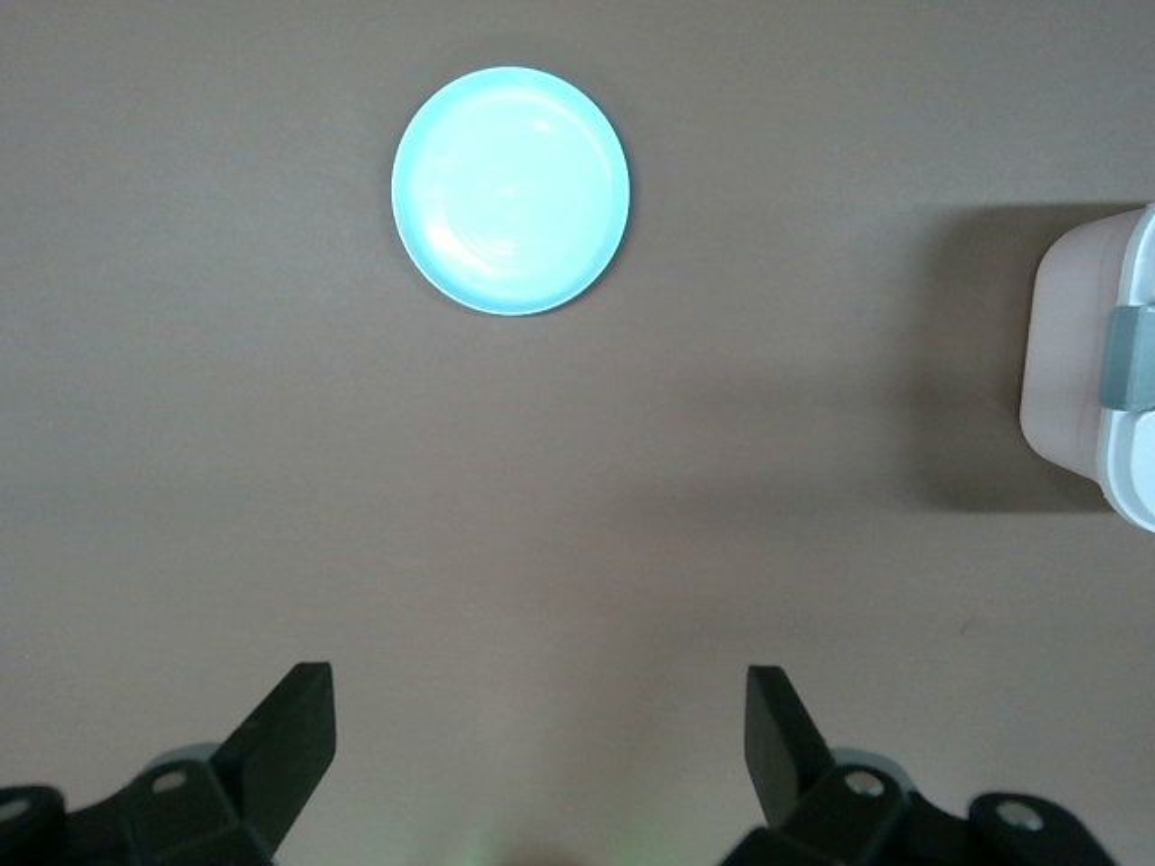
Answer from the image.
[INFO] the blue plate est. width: 18.6 centimetres
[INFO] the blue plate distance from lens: 55.5 centimetres
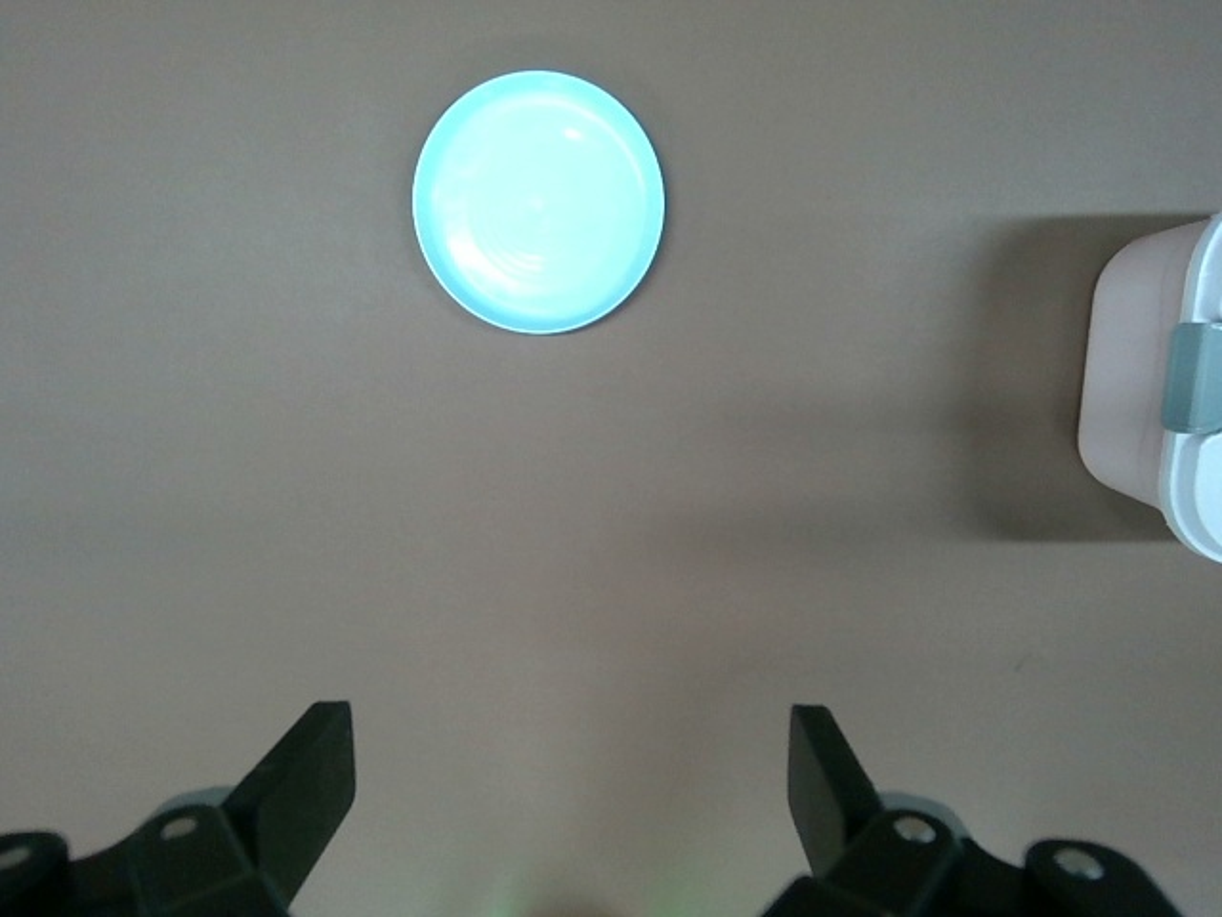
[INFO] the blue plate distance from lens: 55.6 centimetres
